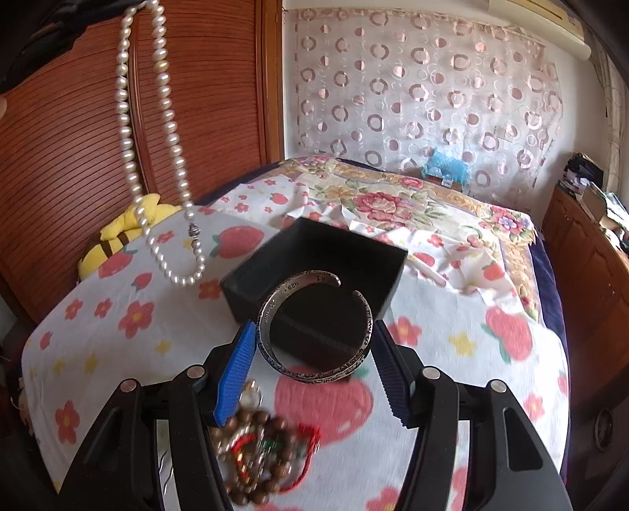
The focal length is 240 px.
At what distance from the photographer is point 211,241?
1.115 ft

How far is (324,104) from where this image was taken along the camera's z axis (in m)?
1.770

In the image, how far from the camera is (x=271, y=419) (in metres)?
0.152

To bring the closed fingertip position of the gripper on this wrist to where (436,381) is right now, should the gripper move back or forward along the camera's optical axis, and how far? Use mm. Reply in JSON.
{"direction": "back", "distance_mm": 62}

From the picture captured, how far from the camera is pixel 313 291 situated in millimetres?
252

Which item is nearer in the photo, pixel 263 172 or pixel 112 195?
pixel 112 195

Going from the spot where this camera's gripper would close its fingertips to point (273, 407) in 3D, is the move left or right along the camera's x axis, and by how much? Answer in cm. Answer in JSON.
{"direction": "left", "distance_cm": 3.3}

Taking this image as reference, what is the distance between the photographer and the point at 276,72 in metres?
1.642

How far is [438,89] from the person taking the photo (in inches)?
49.97

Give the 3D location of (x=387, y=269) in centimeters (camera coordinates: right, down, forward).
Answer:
(7.5, 0.5, 23.8)

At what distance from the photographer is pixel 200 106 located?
78.4 centimetres

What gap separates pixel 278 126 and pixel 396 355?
2.371m

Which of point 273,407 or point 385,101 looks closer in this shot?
point 273,407

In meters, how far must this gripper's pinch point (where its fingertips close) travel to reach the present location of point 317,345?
0.039

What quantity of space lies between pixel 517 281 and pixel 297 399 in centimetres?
87.5

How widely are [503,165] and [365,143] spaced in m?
1.174

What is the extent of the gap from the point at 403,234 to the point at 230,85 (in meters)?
1.020

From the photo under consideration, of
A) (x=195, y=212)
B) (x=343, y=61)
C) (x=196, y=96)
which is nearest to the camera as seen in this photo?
(x=195, y=212)

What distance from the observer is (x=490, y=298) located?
1.640 feet

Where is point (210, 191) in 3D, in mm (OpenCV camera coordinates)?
(-478, -342, 1020)

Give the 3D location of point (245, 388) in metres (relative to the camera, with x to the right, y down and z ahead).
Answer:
(-0.057, 0.103, 0.177)

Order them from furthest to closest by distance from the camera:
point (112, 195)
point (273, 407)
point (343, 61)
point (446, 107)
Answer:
point (343, 61), point (446, 107), point (112, 195), point (273, 407)

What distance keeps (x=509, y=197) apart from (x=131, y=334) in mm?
2221

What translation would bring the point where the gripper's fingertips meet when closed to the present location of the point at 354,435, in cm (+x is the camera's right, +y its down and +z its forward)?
(3.0, 9.3, 2.0)

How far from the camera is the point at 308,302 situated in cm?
24.3

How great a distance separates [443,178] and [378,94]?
2.744ft

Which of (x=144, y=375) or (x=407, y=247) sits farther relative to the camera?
(x=407, y=247)
